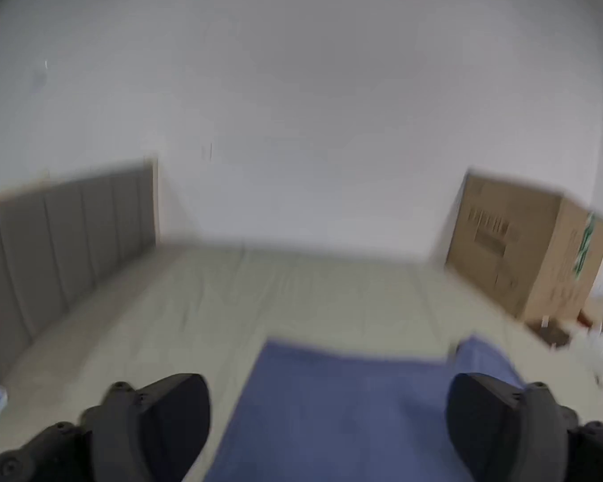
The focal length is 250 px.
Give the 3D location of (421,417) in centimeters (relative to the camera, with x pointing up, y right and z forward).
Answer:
(-33.2, 22.0, 35.9)

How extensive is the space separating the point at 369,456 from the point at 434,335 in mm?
435

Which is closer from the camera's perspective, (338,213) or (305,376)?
(305,376)

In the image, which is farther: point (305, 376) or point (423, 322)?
point (423, 322)

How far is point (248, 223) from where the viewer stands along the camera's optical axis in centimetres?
117.5

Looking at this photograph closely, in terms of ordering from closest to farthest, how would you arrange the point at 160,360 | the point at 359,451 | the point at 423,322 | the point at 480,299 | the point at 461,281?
the point at 359,451, the point at 160,360, the point at 423,322, the point at 480,299, the point at 461,281

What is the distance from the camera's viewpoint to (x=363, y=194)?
1145 mm

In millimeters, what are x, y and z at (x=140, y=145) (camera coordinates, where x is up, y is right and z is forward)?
(480, -790, 1037)

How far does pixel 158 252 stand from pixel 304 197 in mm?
708

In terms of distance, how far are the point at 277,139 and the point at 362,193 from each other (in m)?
0.460

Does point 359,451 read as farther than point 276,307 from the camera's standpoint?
No

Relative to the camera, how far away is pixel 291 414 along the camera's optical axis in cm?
37.1

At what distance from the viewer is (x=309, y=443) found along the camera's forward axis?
1.036 feet

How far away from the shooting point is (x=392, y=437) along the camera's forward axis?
1.062 ft

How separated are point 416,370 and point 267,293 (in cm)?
49.6

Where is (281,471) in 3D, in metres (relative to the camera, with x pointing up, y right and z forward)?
(-0.333, -0.040, 0.264)

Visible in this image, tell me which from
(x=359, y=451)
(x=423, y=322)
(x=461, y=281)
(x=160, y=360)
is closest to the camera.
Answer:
(x=359, y=451)

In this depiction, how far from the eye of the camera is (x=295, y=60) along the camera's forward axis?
0.945 metres

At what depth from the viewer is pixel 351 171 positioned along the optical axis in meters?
1.112

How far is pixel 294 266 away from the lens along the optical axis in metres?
1.017

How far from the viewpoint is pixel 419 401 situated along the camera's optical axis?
399 mm

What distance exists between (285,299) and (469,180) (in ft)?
3.488

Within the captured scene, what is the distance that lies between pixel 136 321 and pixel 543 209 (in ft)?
4.309
